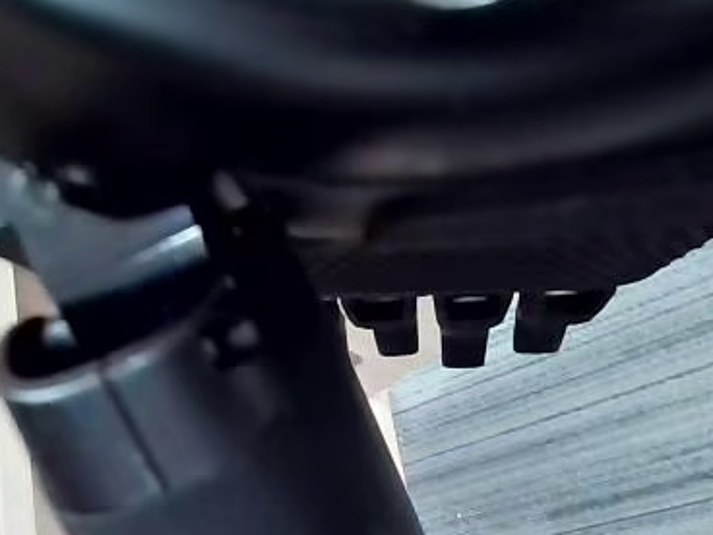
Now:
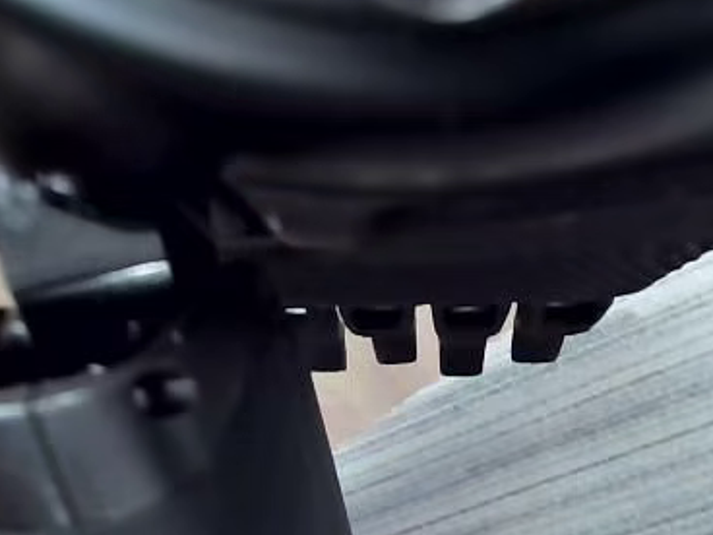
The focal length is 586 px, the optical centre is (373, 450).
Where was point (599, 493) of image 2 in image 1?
out of view
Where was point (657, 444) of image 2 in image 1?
out of view
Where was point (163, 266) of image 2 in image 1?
moved
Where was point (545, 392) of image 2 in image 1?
out of view
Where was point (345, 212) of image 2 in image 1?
on the gripper
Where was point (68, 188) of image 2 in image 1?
on the gripper
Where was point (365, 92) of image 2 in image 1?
on the gripper
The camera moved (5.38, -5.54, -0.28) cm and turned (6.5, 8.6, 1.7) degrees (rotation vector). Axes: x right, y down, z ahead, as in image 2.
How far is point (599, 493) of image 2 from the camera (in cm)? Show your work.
In image 1: out of view, so can't triangulate
Estimated depth ≈ 58.1 cm
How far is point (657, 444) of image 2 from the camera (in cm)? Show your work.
In image 1: out of view, so can't triangulate
Estimated depth ≈ 57.0 cm
